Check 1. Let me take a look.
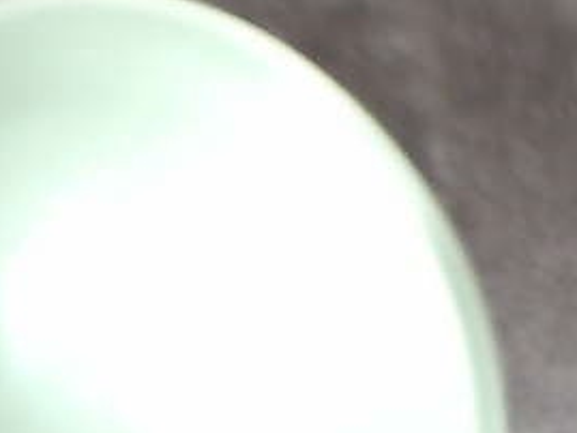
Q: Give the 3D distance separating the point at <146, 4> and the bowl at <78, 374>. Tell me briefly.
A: Just about 9.6 centimetres.
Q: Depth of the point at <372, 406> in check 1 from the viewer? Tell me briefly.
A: Estimated at 18.5 centimetres.
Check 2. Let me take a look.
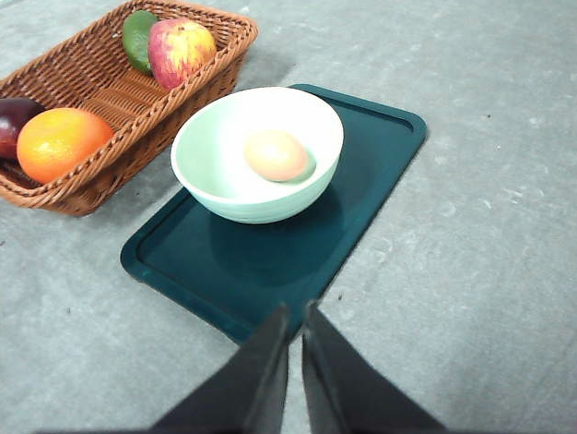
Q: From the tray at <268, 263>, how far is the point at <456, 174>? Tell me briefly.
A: About 18.1 centimetres, straight-line.
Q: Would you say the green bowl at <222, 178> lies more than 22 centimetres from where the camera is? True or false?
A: True
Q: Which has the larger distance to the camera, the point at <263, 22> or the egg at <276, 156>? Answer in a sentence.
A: That would be the point at <263, 22>.
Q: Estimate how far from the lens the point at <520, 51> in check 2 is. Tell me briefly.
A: Around 45.7 centimetres.
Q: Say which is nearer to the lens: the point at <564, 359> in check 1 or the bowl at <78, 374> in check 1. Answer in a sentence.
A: Pretty sure it's the point at <564, 359> in check 1.
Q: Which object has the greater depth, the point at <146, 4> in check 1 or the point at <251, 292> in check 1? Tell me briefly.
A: The point at <251, 292> in check 1, by depth.
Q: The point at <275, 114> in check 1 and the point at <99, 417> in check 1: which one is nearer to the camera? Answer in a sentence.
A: The point at <275, 114> in check 1 is closer.
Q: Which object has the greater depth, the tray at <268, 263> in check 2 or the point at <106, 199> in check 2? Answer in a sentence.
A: The point at <106, 199> in check 2, it's more distant.
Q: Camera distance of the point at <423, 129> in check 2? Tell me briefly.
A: Estimated at 38.8 centimetres.
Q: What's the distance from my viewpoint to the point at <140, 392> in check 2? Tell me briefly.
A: About 27.5 centimetres.
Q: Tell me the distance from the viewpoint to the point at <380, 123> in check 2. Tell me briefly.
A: Depth: 40.6 centimetres.
